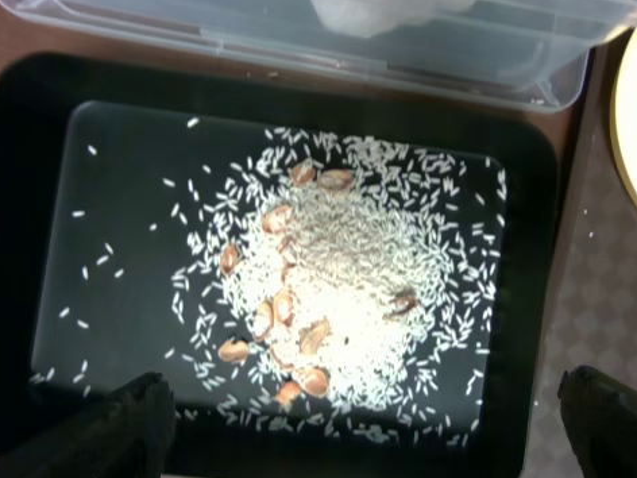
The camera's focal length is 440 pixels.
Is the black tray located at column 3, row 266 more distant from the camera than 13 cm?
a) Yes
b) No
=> a
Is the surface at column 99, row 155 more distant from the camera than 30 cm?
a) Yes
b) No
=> b
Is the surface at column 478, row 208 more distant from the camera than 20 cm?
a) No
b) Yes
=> b
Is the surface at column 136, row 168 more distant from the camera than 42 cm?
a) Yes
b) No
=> b
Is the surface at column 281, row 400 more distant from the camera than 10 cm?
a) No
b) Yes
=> b
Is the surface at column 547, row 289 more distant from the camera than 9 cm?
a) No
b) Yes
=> b
